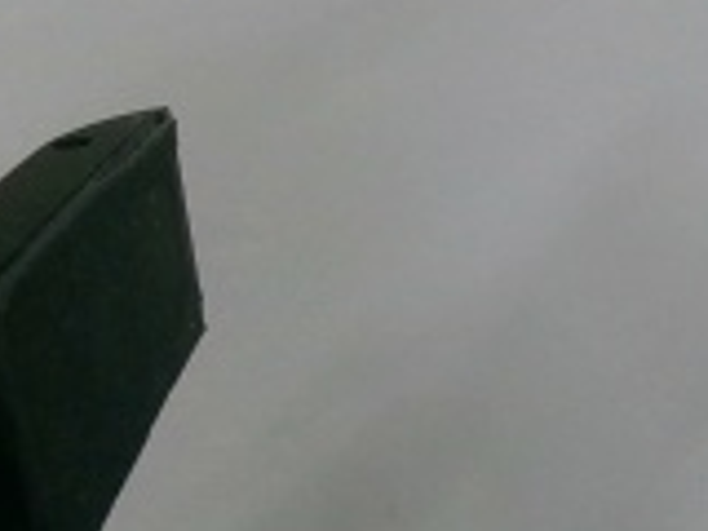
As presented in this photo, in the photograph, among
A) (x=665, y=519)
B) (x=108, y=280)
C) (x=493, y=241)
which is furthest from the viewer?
(x=493, y=241)

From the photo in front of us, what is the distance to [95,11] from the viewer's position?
0.626ft

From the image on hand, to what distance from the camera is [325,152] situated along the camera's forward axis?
0.177 m

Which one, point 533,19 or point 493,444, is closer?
point 493,444

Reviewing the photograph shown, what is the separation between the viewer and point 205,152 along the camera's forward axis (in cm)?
17.7

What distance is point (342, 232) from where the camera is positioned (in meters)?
0.170

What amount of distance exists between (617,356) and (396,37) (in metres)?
0.075

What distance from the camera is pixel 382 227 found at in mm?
170

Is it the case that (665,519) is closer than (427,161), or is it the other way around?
(665,519)

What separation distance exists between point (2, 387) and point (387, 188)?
103 mm

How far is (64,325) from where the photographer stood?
0.086 metres

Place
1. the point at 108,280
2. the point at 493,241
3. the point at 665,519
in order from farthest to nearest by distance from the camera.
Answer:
the point at 493,241
the point at 665,519
the point at 108,280

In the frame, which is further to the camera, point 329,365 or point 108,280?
point 329,365

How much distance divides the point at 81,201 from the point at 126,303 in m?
0.013

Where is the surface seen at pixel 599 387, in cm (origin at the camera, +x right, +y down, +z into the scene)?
(4.1, 2.0, 15.6)

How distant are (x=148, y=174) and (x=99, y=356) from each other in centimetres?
2.0

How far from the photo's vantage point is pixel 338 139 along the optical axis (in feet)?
0.583

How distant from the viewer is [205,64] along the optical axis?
185 millimetres

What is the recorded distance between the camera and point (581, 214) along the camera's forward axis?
0.170 m

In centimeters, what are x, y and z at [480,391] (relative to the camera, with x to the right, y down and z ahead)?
(2.1, 2.1, 15.7)

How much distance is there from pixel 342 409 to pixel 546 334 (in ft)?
0.119

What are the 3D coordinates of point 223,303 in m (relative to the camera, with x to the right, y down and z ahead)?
(-0.021, 0.006, 0.165)

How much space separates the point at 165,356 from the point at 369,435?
5.5 centimetres
